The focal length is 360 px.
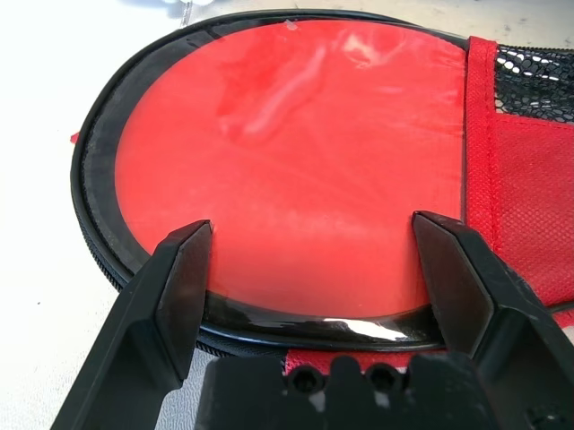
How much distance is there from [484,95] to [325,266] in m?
0.11

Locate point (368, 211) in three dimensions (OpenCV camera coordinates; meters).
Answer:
(0.032, -0.002, 0.141)

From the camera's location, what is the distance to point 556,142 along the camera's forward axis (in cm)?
14.6

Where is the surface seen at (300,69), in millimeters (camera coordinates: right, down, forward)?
(7, -76, 181)

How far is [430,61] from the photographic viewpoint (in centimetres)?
17.4

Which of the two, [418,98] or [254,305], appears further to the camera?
[418,98]

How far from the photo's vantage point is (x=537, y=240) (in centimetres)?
12.6

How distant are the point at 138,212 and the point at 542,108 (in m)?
0.18

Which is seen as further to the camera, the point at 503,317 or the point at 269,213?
the point at 269,213

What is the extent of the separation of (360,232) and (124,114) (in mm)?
127

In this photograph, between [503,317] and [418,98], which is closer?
[503,317]

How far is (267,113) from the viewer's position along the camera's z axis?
0.560ft

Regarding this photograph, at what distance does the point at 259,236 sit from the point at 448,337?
7.3 cm

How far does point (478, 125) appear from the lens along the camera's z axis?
15.5 centimetres

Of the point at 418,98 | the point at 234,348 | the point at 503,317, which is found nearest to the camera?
the point at 503,317

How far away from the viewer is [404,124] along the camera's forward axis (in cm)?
16.2

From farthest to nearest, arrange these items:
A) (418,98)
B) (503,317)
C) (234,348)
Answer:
(418,98) > (234,348) > (503,317)

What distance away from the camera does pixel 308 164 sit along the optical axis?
15.5cm

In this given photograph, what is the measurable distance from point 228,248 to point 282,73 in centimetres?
9.9

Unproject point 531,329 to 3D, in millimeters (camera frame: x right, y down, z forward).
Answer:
(49, 23, 70)

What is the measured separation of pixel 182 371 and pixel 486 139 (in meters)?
0.15

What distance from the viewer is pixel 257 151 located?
0.16 meters

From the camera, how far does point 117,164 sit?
0.517 ft
